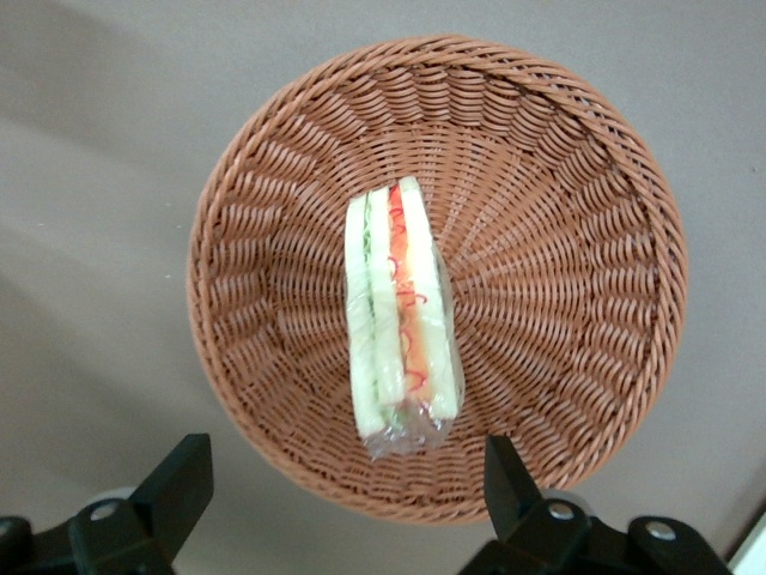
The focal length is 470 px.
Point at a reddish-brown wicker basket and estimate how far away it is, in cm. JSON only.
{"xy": [552, 206], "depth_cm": 29.2}
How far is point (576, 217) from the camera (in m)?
0.296
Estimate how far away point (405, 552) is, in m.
0.370
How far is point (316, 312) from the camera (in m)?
0.324
